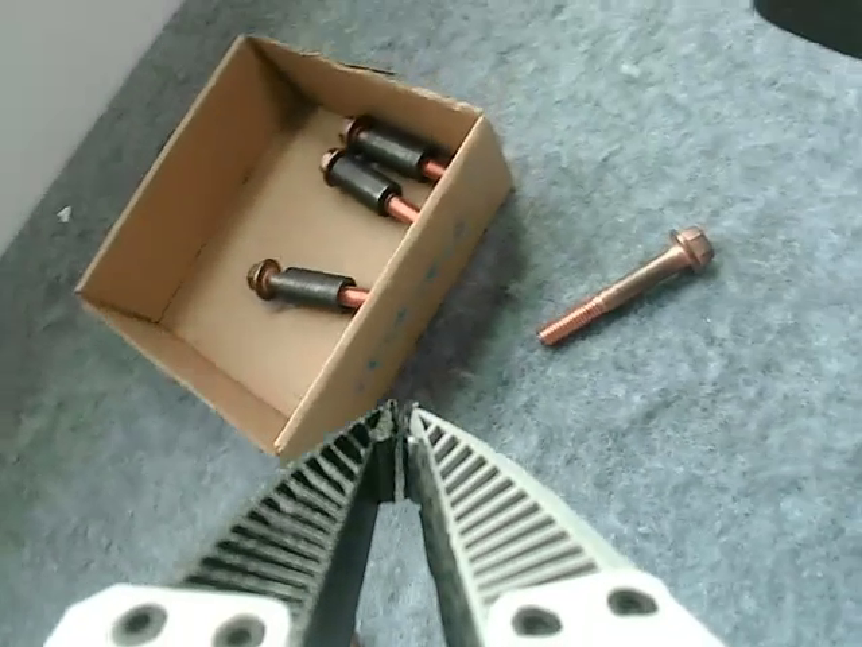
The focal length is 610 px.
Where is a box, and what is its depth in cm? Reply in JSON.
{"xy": [235, 194], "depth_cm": 34.0}
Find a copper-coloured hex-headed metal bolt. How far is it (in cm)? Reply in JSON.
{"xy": [692, 252], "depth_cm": 23.2}
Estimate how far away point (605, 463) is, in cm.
23.6
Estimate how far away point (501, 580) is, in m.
0.083
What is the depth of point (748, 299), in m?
0.234
